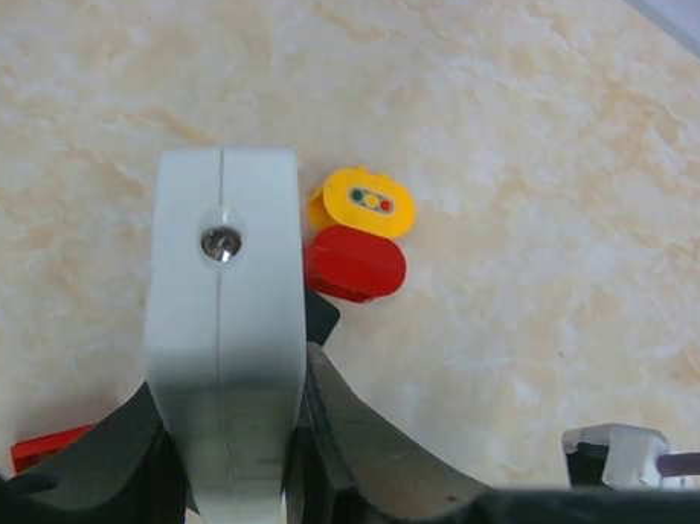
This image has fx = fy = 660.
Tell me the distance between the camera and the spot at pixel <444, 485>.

Approximately 0.083 m

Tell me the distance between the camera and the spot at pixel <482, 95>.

Approximately 0.518 m

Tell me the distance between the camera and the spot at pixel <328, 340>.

Approximately 0.430 m

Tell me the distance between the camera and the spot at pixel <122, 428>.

Approximately 0.093 m

